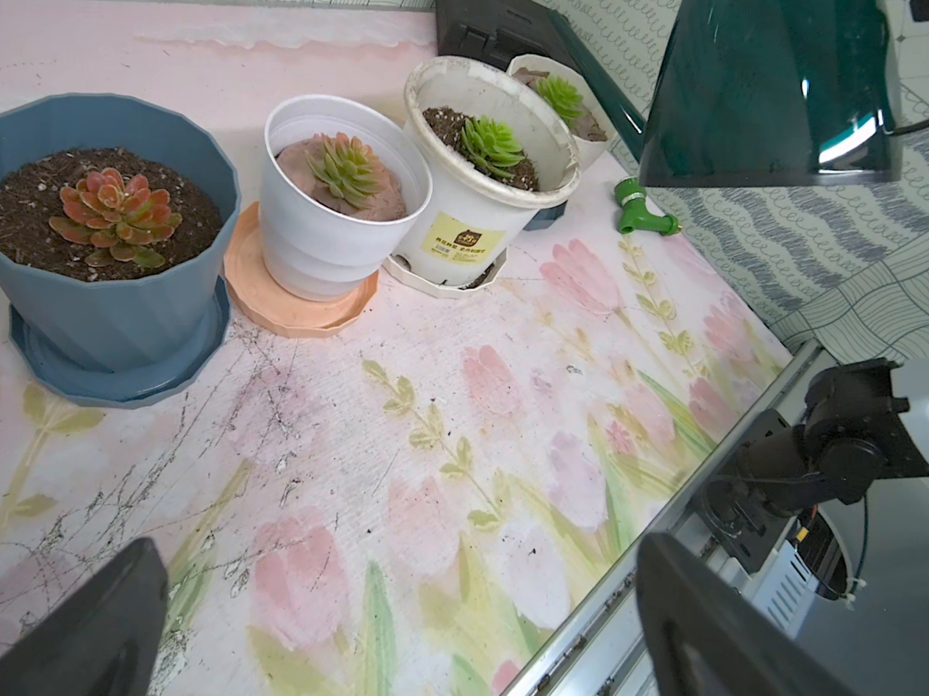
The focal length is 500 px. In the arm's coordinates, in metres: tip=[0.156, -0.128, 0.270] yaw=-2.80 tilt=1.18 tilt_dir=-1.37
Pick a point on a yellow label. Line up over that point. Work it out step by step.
Yellow label: pixel (462, 244)
Going straight down, the gripper lands at: (254, 667)
Offset right in the image ≈ 0.119 m
Offset up in the image ≈ 0.281 m
Image right, in the arm's axes = (cos(yaw), sin(yaw)) = (cos(-2.80), sin(-2.80)) = (-0.942, -0.335)
Image up, in the arm's axes = (-sin(yaw), cos(yaw)) = (0.335, -0.942)
Move = offset right · image right + offset up · image up = 0.119 · (-0.942, -0.335) + 0.281 · (0.335, -0.942) = (-0.018, -0.305) m
New position = tip + move = (0.156, -0.128) + (-0.018, -0.305) = (0.138, -0.433) m
Distance to move = √((-0.018)² + (-0.305)²) = 0.306 m
Already lined up (within 0.02 m)? 0.306 ≥ 0.02, so no
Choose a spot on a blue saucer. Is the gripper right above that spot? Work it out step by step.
Blue saucer: pixel (133, 388)
Going straight down, the gripper lands at: (254, 667)
Offset right in the image ≈ -0.108 m
Offset up in the image ≈ 0.140 m
Image right, in the arm's axes = (cos(yaw), sin(yaw)) = (cos(-2.80), sin(-2.80)) = (-0.942, -0.335)
Image up, in the arm's axes = (-sin(yaw), cos(yaw)) = (0.335, -0.942)
Move = offset right · image right + offset up · image up = -0.108 · (-0.942, -0.335) + 0.140 · (0.335, -0.942) = (0.149, -0.096) m
New position = tip + move = (0.156, -0.128) + (0.149, -0.096) = (0.305, -0.224) m
Distance to move = √(0.149² + (-0.096)²) = 0.177 m
Lined up (within 0.02 m)? 0.177 ≥ 0.02, so no
